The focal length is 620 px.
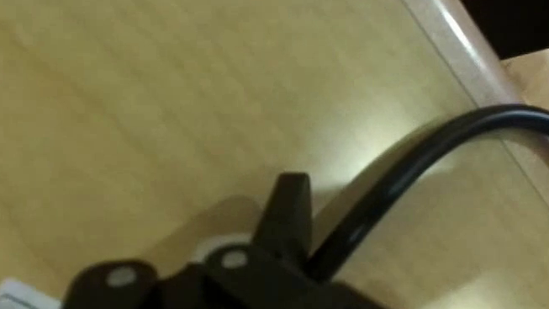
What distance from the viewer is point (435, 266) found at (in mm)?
177

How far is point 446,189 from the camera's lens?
0.18 metres

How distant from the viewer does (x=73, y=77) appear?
14.9 centimetres

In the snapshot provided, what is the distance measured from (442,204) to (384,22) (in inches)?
2.21

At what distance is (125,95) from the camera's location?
0.15m

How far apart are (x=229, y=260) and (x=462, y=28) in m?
0.11

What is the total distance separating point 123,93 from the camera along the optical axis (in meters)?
0.15

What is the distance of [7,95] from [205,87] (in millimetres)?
43

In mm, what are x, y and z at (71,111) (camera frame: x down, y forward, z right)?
(-10, 149, -46)

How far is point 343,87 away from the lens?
170 millimetres

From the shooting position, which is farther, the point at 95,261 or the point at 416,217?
the point at 416,217

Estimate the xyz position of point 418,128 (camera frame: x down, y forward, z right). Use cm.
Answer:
(-0.8, 17.7, 4.2)

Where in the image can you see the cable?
(523, 115)

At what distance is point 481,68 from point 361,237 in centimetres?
6.8

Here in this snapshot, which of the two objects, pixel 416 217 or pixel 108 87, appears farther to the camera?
pixel 416 217

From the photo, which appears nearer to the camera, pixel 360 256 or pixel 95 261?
pixel 95 261

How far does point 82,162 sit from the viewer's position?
149 mm

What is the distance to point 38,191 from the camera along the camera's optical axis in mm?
146
